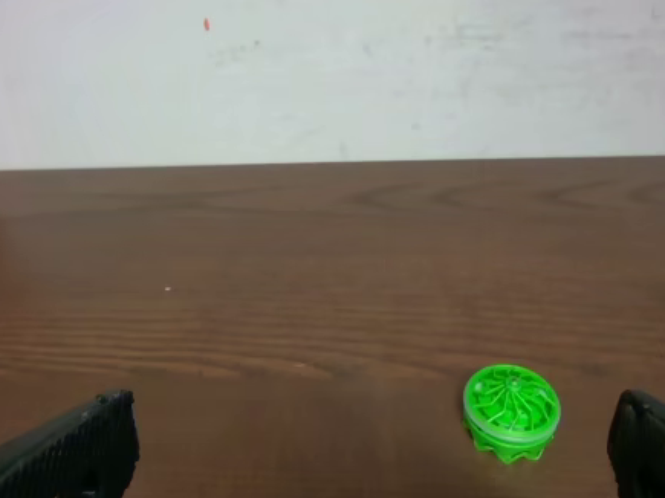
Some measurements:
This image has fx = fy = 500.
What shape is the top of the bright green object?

The top of the green object is round, with thin ridges spreading out from its middle.

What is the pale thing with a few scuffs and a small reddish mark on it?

It looks like a white wall.

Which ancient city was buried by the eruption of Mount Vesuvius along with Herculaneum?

Pompeii.

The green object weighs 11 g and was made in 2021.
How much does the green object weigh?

The green object weighs 11 g.

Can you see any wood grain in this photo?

Yes, on the brown surface.

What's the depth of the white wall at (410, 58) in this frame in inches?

Around 21.1 in.

